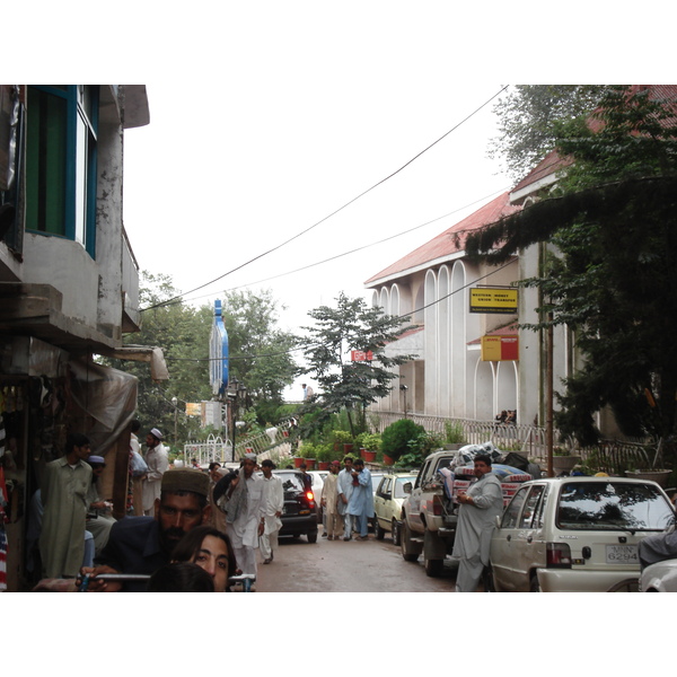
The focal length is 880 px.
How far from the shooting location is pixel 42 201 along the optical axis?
31.2 feet

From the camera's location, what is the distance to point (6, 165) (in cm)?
654

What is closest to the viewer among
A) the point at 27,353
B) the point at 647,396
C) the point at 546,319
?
the point at 27,353

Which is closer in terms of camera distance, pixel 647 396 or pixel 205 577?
pixel 205 577

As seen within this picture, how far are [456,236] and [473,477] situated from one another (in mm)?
3770

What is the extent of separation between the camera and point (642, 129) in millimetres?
13125

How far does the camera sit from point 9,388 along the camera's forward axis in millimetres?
8508

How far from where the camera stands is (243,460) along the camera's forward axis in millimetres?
12422

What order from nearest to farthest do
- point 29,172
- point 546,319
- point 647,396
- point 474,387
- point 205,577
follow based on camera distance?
point 205,577 < point 29,172 < point 647,396 < point 546,319 < point 474,387

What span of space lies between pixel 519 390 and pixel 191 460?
1509cm

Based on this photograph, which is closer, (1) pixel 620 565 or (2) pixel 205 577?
(2) pixel 205 577

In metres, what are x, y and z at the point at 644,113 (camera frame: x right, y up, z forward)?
(4.58, 3.36, 13.09)

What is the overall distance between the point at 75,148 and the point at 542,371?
1726 cm

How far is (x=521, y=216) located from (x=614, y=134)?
414 cm

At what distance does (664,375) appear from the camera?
14258 mm

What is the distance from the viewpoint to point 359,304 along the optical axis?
33438mm

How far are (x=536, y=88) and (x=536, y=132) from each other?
60.8 inches

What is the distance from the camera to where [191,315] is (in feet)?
180

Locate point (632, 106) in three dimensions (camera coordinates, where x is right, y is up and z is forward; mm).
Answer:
(4575, 3609, 13641)

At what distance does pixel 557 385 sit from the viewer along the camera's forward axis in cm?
2361

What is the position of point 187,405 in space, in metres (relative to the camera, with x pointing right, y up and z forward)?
(-7.28, -3.25, 42.38)

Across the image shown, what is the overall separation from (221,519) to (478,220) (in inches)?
902

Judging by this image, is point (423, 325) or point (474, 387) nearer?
point (474, 387)
